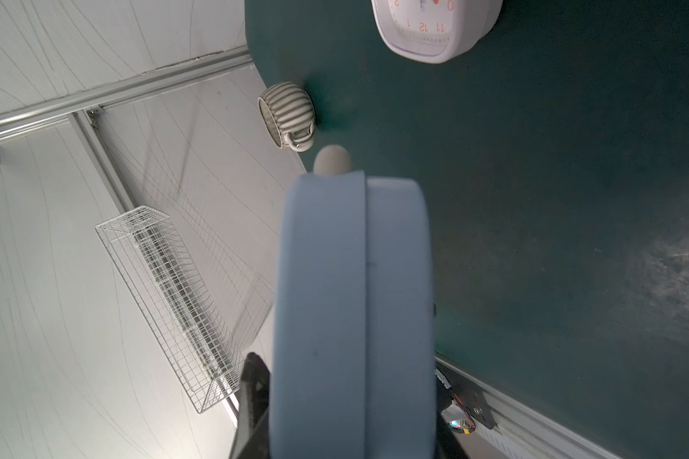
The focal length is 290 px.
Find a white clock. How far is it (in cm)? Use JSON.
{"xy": [437, 35], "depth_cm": 18.6}
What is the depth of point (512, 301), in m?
0.283
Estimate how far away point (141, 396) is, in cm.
62.2
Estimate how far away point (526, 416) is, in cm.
33.9
